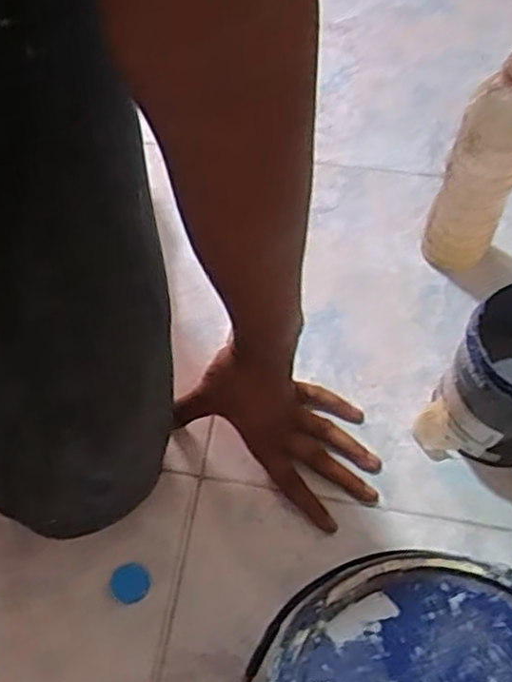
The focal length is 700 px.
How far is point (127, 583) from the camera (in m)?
0.586
